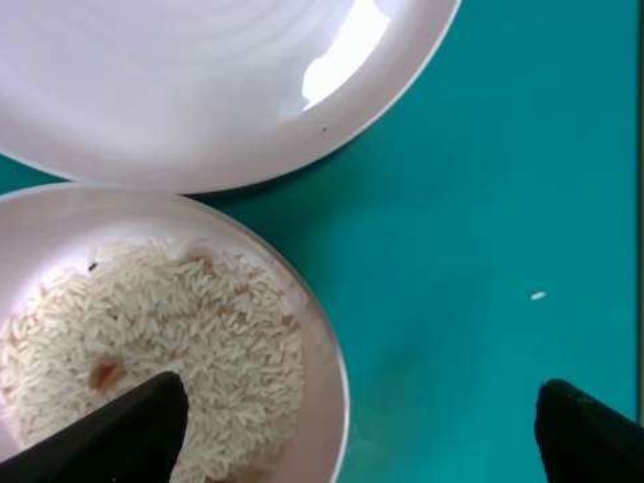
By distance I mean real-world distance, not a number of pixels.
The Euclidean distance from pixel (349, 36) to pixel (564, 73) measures 8.4 cm.
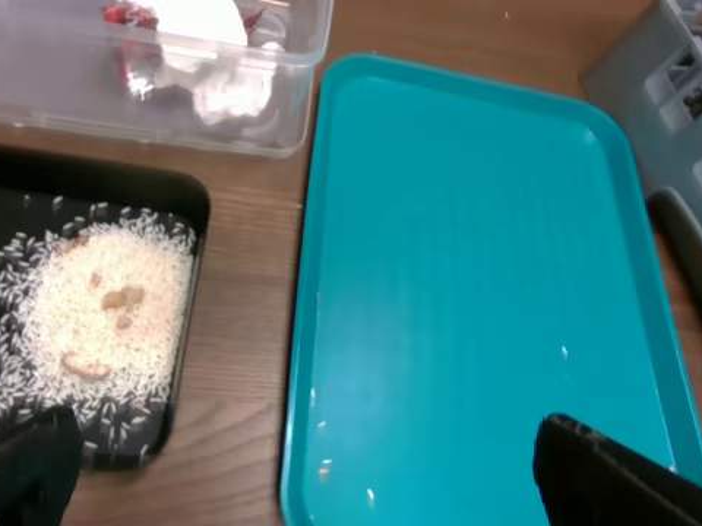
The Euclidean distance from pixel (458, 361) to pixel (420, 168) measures 16.6 cm.
